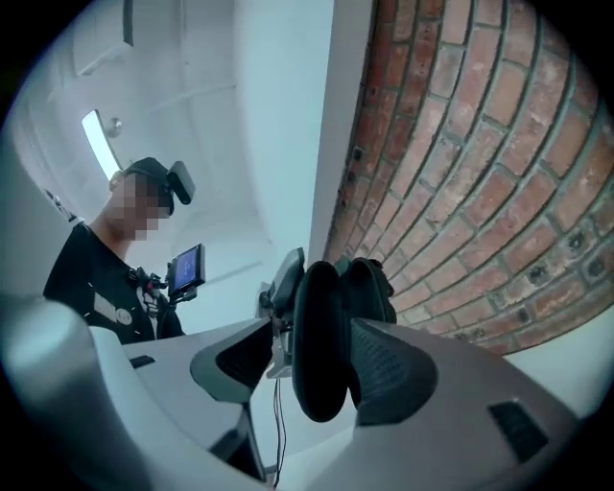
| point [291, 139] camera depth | 426 millimeters |
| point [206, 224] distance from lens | 2015 millimeters |
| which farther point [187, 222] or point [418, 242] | Point [187, 222] |
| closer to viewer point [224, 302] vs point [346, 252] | Point [346, 252] |
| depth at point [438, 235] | 263 millimeters |
